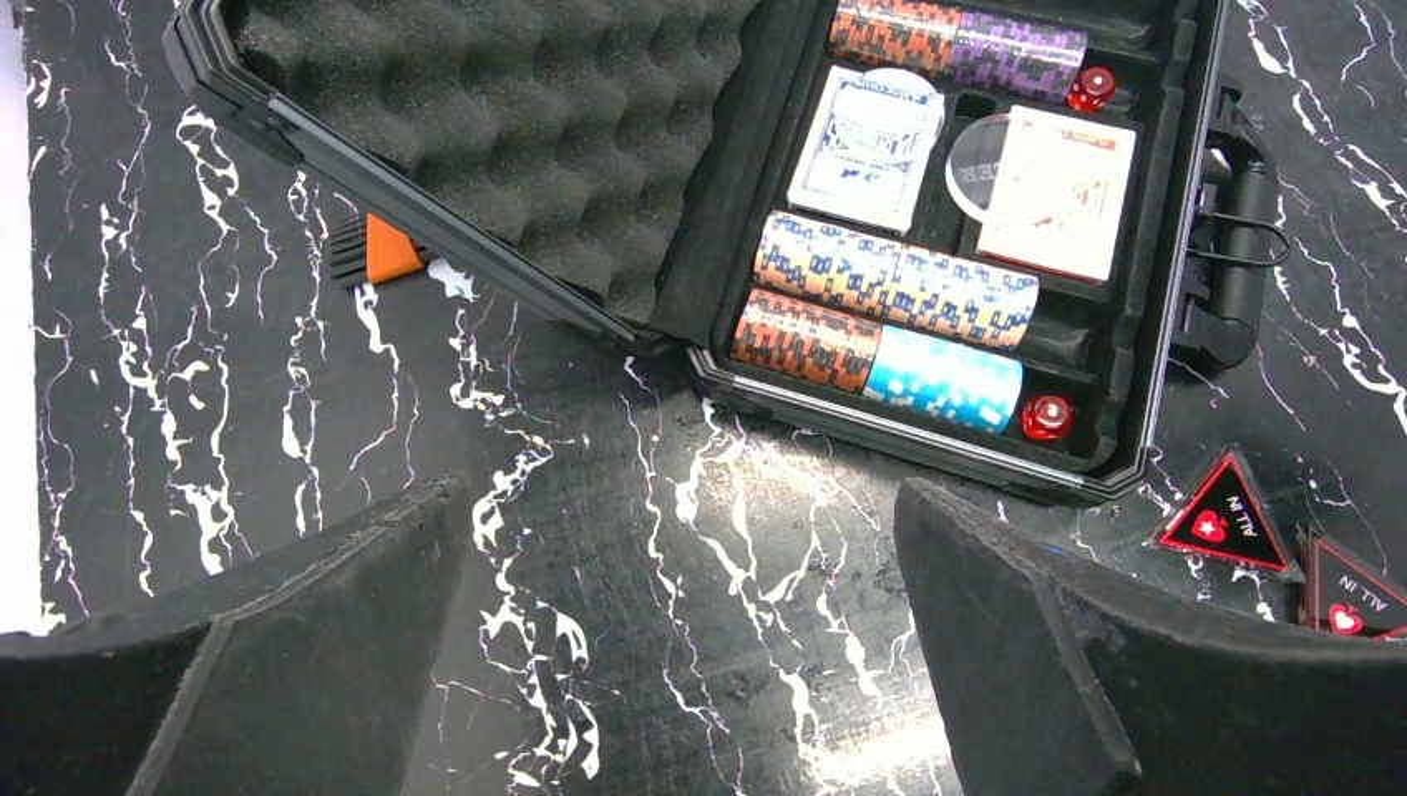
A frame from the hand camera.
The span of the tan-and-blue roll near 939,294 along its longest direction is 5 inches.
